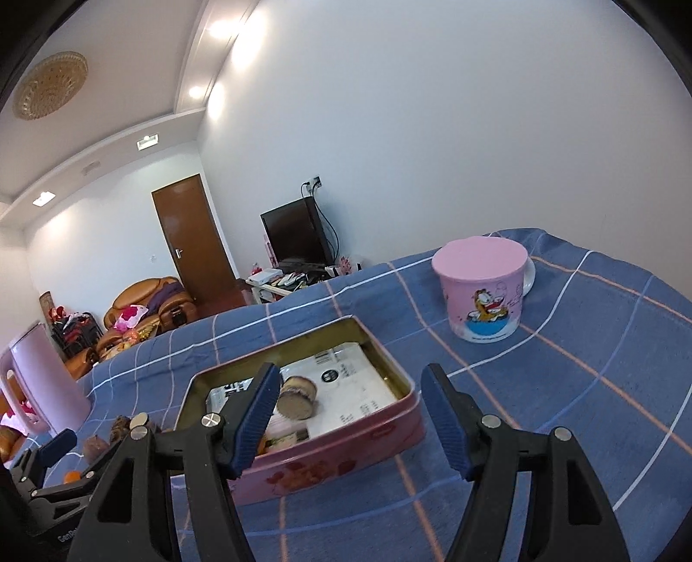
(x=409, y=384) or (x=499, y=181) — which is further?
(x=499, y=181)

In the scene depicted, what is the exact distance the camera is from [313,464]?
0.149 metres

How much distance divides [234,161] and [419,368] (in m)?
3.017

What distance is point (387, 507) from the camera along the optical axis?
0.127 meters

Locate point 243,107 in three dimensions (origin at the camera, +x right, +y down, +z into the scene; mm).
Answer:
(-971, -1754, 1847)

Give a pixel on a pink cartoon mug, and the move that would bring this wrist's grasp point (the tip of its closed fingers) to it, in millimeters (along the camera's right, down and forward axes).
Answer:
(482,294), offset (120, -39, 90)

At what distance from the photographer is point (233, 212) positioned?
10.166ft

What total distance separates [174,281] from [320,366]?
3.814m

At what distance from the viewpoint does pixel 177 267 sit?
11.769ft

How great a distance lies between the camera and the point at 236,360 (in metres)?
0.270

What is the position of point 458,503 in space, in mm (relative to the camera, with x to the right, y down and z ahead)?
(65, 122, 113)

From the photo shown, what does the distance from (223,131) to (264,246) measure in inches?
59.36

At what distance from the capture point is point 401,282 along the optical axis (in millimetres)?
338

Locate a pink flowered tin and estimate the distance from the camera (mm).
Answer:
(328, 458), 150 mm

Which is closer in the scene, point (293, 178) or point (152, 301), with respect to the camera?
point (293, 178)

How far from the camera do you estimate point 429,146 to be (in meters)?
0.921

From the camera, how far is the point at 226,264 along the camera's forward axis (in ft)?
13.520

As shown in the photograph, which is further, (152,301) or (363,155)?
(152,301)

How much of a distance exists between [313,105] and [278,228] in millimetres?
934
